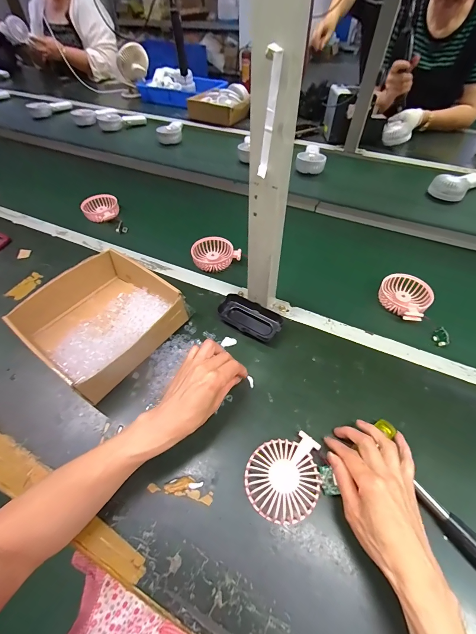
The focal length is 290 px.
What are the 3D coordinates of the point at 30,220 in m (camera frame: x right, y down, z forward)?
(-0.543, -0.254, 0.758)

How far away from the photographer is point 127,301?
52.5 centimetres

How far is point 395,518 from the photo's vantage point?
0.907 ft

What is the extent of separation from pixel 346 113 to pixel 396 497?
107.7cm

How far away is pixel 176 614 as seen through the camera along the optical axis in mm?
290

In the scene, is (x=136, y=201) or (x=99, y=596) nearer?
(x=99, y=596)

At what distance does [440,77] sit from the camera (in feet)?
3.395

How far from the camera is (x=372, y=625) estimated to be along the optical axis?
282 millimetres

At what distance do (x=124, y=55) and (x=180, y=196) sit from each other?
1.981 feet

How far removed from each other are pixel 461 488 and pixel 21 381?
2.061ft

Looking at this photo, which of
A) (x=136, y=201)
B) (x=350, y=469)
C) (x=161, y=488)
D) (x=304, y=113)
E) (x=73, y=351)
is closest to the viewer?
(x=350, y=469)

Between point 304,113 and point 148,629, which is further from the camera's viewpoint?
point 304,113

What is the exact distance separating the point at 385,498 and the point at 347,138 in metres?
1.027

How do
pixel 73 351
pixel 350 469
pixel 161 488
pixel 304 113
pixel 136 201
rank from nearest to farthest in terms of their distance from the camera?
pixel 350 469 → pixel 161 488 → pixel 73 351 → pixel 304 113 → pixel 136 201

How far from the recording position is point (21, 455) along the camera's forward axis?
0.382m

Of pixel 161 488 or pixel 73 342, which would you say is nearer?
pixel 161 488

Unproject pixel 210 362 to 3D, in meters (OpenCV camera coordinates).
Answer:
(-0.035, 0.057, 0.366)

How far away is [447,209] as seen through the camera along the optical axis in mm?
805

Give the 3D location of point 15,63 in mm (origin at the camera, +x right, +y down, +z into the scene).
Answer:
(-1420, -1617, 1845)

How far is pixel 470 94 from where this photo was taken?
1030mm

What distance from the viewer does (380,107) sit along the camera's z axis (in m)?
1.018

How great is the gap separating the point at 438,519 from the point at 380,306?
0.346m

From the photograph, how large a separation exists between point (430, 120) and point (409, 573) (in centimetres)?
134.5
